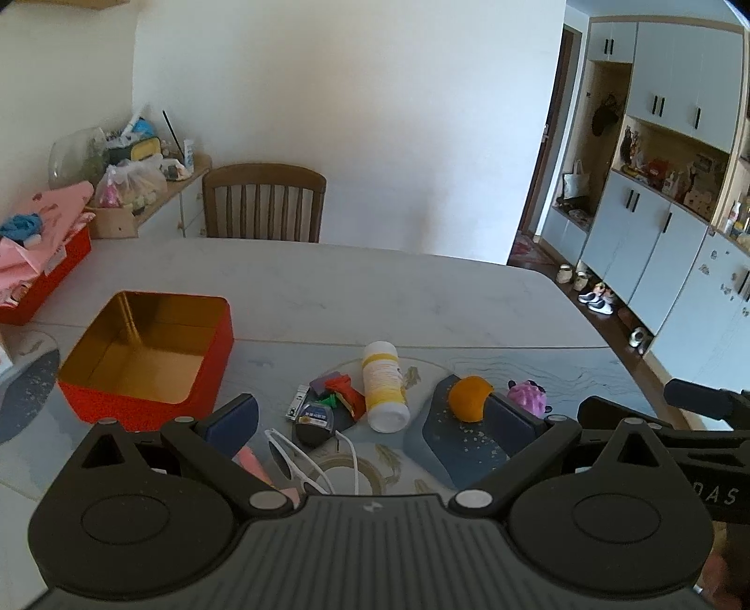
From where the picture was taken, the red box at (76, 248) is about 0.54m away.
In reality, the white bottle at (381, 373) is 0.04m wide.
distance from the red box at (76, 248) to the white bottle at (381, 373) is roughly 0.69m
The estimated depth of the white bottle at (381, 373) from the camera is 0.39m.
